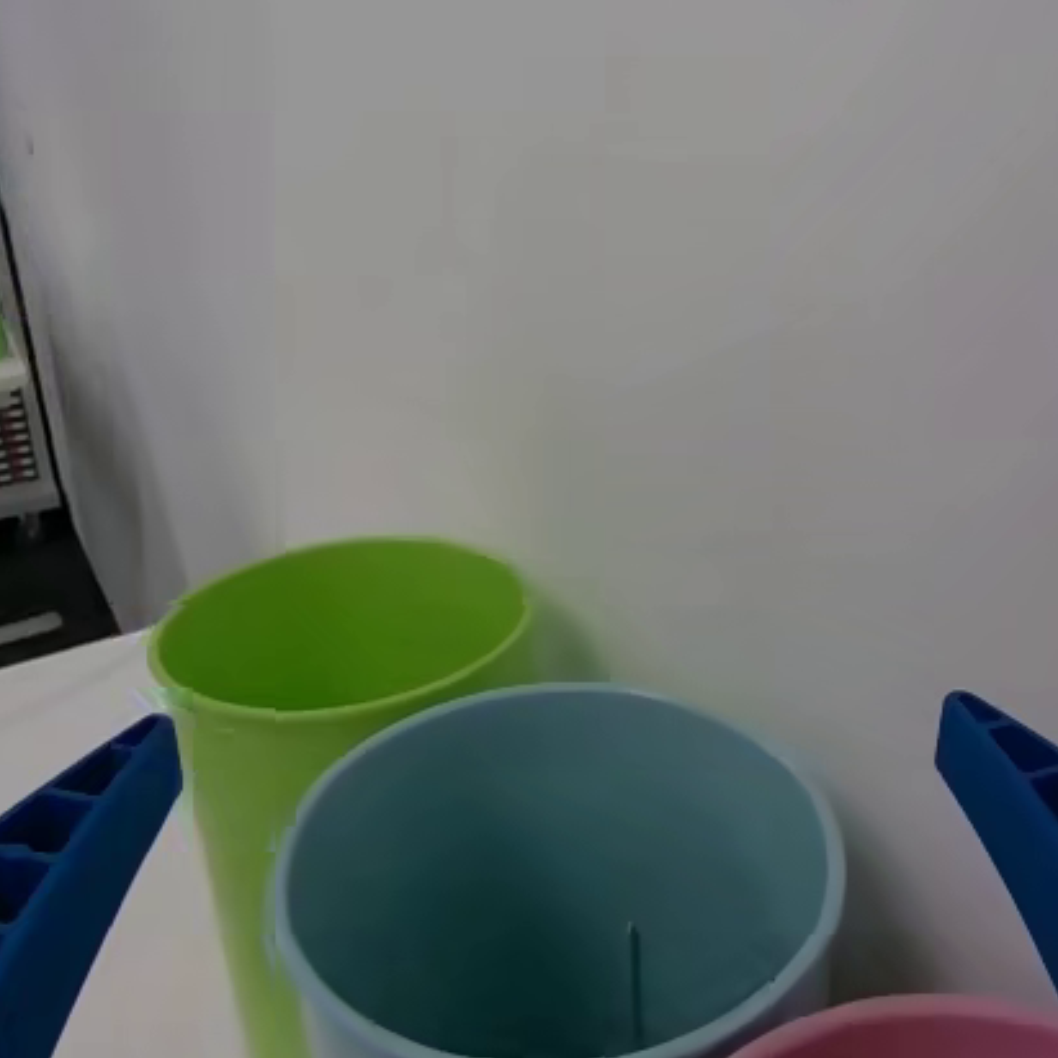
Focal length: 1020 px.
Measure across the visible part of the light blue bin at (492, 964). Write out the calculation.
Physical size ≈ 13.3 cm
Edges: (292, 974), (825, 974)
Size in pixels = 825 - 292 = 533 px
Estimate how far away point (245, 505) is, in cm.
101.2
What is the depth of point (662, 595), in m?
0.401
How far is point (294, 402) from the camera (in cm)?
77.9
